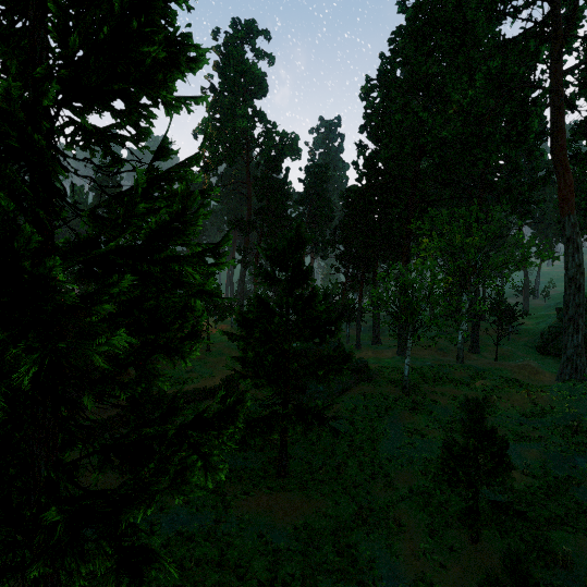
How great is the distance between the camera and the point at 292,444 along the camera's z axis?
22.7 m

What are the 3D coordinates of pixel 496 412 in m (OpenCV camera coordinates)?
(14.83, 8.74, 25.89)

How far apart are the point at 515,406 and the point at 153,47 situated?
3073 cm

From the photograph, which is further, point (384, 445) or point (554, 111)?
point (554, 111)

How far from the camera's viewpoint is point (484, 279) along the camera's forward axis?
3616cm

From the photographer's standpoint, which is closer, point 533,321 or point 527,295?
point 533,321

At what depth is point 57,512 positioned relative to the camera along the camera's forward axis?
478cm

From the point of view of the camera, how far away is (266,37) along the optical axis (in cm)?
6350

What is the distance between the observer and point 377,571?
14.0 metres

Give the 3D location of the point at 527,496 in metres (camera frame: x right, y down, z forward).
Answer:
(11.42, 9.92, 17.21)

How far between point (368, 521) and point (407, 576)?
10.3 ft

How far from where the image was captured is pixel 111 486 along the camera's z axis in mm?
17860

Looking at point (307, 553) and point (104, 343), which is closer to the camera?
point (104, 343)

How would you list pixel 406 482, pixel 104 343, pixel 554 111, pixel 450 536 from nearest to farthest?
pixel 104 343, pixel 450 536, pixel 406 482, pixel 554 111

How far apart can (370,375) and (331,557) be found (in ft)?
59.2

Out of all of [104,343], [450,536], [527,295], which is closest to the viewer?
[104,343]

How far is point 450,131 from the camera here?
3509 centimetres

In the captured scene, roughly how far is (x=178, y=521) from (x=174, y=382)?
65.6 feet

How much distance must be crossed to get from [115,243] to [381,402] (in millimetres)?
24991

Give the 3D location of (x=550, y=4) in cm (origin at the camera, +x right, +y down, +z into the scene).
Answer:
(2129, -2395, 3014)

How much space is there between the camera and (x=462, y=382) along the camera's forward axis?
31.8m

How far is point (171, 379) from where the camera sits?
35845 mm

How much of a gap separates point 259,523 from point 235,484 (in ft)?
9.44
